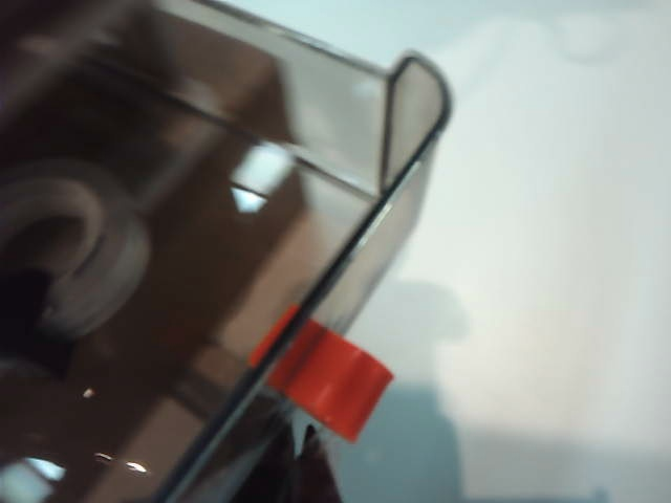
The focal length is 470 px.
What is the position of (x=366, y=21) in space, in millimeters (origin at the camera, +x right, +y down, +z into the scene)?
(15, -157, 324)

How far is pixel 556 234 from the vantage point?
0.240 meters

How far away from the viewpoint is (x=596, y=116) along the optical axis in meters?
0.275

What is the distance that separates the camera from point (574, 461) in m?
0.188

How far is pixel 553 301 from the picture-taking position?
8.72 inches

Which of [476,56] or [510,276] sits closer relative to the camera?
[510,276]

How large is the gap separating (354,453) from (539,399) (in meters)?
0.080

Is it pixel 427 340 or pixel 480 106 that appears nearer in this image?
pixel 427 340

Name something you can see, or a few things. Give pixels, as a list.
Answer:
- smoky tray [316, 189]

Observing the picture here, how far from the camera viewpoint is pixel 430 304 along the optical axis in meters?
0.222

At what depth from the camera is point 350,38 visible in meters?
0.316

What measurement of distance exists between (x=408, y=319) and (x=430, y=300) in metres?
0.015

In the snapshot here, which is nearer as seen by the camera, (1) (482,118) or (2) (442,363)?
(2) (442,363)

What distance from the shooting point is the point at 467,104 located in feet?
0.934

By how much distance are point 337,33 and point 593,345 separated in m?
0.244

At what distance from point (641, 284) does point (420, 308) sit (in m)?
0.104

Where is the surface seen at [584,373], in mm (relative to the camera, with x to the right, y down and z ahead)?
(103, 52, 205)

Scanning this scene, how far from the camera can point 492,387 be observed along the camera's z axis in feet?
0.665
